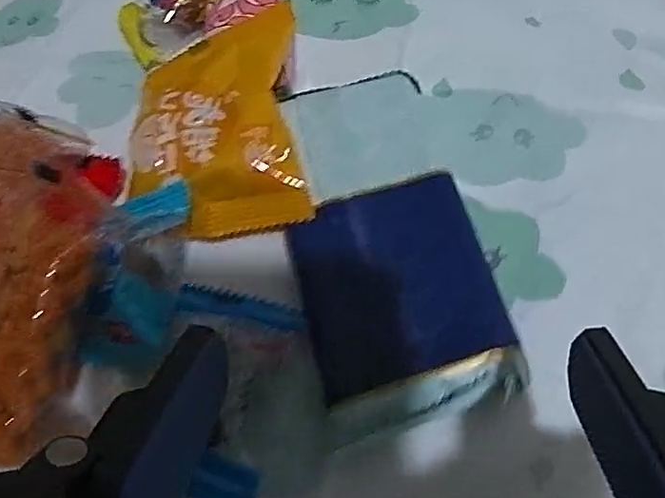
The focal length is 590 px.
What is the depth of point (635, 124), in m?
0.21
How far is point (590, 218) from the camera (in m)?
0.19
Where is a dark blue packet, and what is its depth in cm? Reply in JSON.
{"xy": [398, 279], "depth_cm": 16.1}
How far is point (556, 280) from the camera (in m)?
0.18
